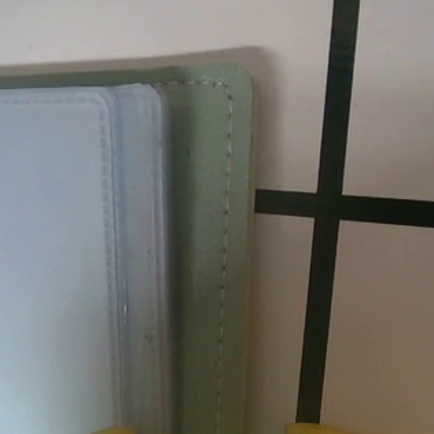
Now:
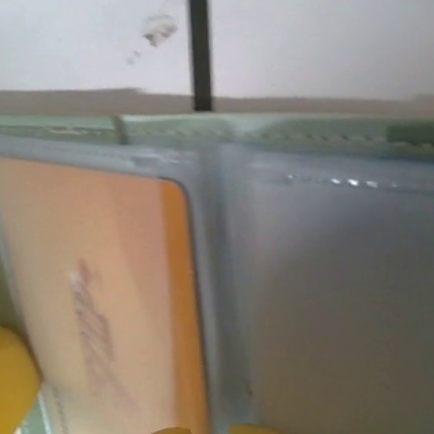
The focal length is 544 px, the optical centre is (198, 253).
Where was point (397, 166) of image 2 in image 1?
out of view
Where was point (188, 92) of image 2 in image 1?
out of view
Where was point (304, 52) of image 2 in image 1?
out of view
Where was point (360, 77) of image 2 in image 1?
out of view
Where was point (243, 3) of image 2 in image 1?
out of view
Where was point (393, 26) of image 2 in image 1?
out of view
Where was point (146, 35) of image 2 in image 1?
out of view
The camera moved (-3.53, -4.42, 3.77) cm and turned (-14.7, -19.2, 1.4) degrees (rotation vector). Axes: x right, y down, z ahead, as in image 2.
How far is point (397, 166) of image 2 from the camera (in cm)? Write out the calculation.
In image 1: out of view, so can't triangulate
Depth ≈ 6.4 cm
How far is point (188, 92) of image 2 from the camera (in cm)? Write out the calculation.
In image 1: out of view, so can't triangulate
Depth ≈ 8.5 cm
